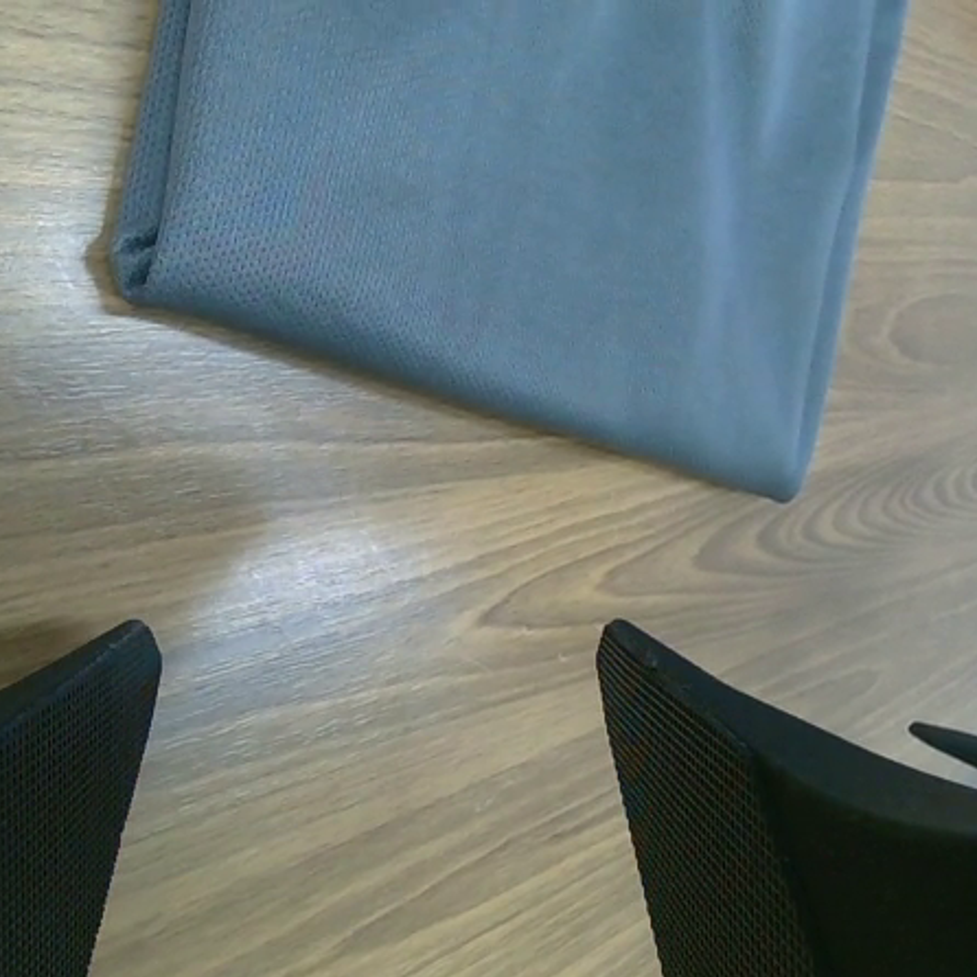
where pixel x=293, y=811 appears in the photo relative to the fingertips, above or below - below
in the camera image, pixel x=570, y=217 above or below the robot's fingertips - above
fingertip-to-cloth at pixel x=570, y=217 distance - 114 mm
